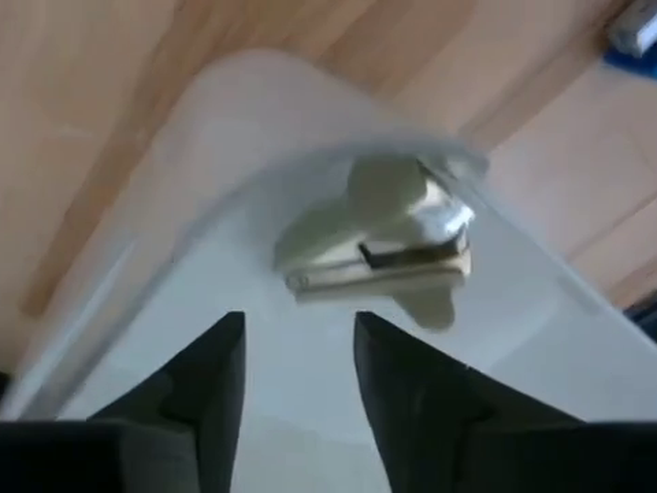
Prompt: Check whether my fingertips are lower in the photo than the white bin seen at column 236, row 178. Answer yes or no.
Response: yes

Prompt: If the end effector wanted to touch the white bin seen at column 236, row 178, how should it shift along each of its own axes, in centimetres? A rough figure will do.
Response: left: 2, then up: 3, then forward: 3

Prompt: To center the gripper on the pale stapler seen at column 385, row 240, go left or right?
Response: right

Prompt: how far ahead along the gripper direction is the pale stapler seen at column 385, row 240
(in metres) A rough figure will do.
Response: 0.02

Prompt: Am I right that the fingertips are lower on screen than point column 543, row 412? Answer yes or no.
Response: no

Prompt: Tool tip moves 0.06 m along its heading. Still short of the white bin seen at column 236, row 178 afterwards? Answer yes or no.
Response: no

